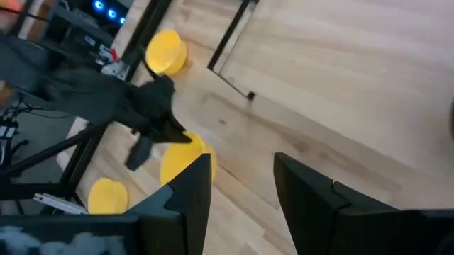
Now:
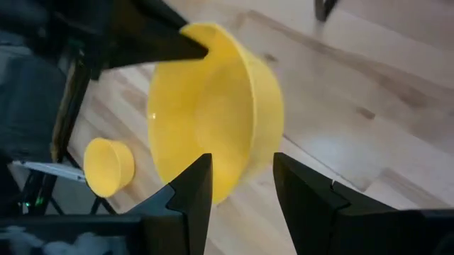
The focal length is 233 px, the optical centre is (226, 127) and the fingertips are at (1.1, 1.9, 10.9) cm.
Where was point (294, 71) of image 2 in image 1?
[236, 130]
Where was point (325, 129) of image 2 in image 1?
[253, 165]
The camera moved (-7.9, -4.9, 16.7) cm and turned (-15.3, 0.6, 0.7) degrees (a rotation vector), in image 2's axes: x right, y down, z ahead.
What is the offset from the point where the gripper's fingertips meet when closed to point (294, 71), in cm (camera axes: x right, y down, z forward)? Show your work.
Same point in image 1: (236, 130)
Lens distortion: small
Corrected for the turn = (236, 130) rotated by (15.3, -0.6, -0.7) degrees = (233, 66)
Parallax in x = 233 - 294 = -61 px
Pixels from centre = 233 - 226 = 7 px
Depth = (focal length · move right - pixels from centre · move ahead) / parallax = (233 · (-7.9) - 7 · 16.7) / (-61) = (-1840.7 - 116.9) / (-61) = -1957.6 / (-61) = 32.1 cm
Right of the camera ≈ 9.5 cm
Down from the camera ≈ -7.8 cm
From the fingertips = (right, down, depth) - fingertips = (9.5, -7.8, 32.1) - (1.1, 1.9, 10.9) = (8.4, -9.7, 21.2) cm
Between the fingers? no
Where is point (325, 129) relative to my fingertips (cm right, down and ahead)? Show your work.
Same point in image 1: (253, 165)
Lens distortion: small
Corrected for the turn = (253, 165) rotated by (15.3, -0.6, -0.7) degrees = (250, 102)
Parallax in x = 250 - 325 = -75 px
Pixels from centre = 250 - 226 = 24 px
Depth = (focal length · move right - pixels from centre · move ahead) / parallax = (233 · (-7.9) - 24 · 16.7) / (-75) = (-1840.7 - 400.8) / (-75) = -2241.5 / (-75) = 29.9 cm
Right of the camera ≈ 12.9 cm
Down from the camera ≈ 0.2 cm
From the fingertips = (right, down, depth) - fingertips = (12.9, 0.2, 29.9) - (1.1, 1.9, 10.9) = (11.8, -1.7, 19.0) cm
Between the fingers? no
